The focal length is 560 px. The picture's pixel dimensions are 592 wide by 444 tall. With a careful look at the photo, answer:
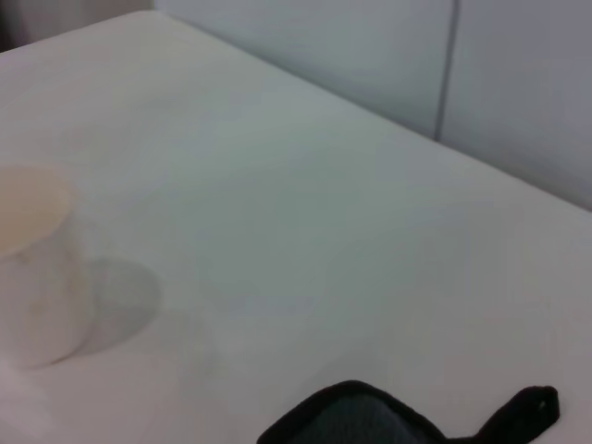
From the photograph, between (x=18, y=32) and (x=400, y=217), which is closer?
(x=400, y=217)

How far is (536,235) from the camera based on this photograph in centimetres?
34.7

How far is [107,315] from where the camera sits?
312 millimetres

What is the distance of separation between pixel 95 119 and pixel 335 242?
10.19 inches

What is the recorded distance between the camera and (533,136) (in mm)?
387

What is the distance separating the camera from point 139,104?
0.499m

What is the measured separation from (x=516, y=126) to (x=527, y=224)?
0.256 feet

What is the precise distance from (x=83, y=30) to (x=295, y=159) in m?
0.377

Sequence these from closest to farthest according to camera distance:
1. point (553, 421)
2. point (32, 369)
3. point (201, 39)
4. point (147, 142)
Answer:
point (553, 421) < point (32, 369) < point (147, 142) < point (201, 39)

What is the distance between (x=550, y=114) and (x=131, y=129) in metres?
0.319

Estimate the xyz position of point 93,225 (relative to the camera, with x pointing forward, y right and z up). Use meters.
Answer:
(0.373, -0.138, -0.001)

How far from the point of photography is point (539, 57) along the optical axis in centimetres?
35.8

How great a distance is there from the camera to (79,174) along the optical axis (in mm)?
420

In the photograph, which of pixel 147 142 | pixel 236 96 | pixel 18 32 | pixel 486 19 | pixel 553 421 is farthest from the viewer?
pixel 18 32

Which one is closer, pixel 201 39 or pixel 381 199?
pixel 381 199

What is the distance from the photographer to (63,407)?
27.0 centimetres

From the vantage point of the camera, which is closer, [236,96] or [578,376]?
[578,376]

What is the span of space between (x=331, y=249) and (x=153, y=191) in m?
0.141

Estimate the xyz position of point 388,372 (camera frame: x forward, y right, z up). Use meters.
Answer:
(0.277, 0.043, -0.073)

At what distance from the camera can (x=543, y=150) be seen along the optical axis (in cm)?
38.6

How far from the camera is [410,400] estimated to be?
0.265 metres

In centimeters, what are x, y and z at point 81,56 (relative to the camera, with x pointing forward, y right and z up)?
(58.7, -22.9, 17.4)

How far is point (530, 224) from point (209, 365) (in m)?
0.215
